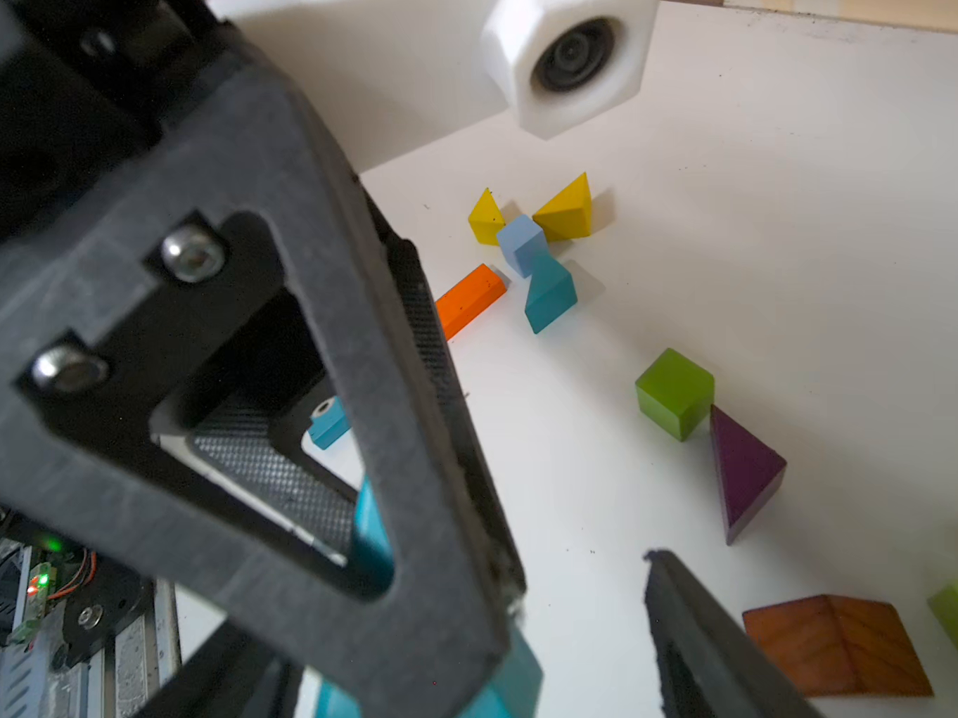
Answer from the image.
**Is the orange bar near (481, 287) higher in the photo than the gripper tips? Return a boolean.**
True

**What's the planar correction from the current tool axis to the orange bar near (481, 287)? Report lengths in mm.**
6 to the right; 65 down

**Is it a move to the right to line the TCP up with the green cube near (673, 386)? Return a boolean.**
True

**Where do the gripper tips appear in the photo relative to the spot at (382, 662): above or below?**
Above

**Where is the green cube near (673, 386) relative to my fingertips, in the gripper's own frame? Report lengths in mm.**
107 to the right; 59 down; 150 forward

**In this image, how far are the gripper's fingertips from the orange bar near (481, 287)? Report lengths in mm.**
293

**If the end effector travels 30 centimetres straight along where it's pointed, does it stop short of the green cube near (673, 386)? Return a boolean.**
False

